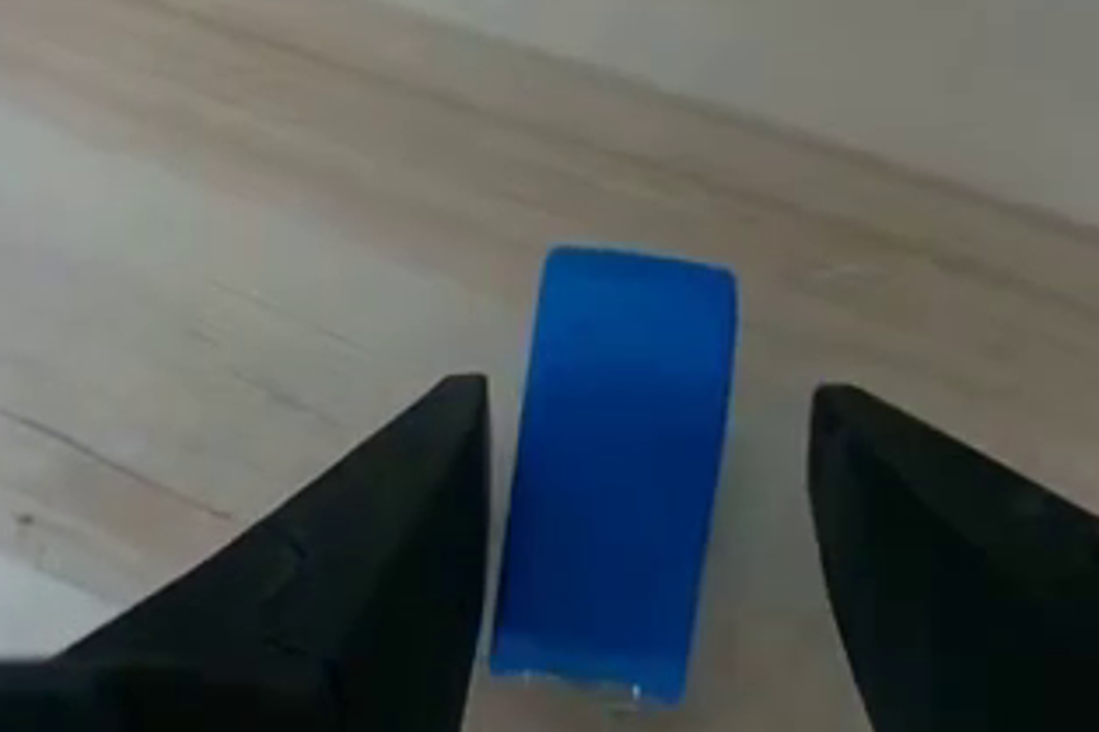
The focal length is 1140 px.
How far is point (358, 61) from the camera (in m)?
0.14
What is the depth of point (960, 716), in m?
0.07
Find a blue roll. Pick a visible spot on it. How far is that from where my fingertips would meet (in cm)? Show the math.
Where the fingertips would meet: at (654, 431), depth ≈ 11.0 cm
Blue roll: at (621, 443), depth ≈ 10.3 cm
Ahead = object depth − fingertip depth = 10.3 − 11.0 = -0.7 cm
Right of the fingertips ≈ -0.4 cm
Down from the fingertips ≈ 0.0 cm
Distance = √(ahead² + right² + down²) = √((-0.7)² + (-0.4)² + 0.0²) = 0.8 cm
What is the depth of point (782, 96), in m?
0.14
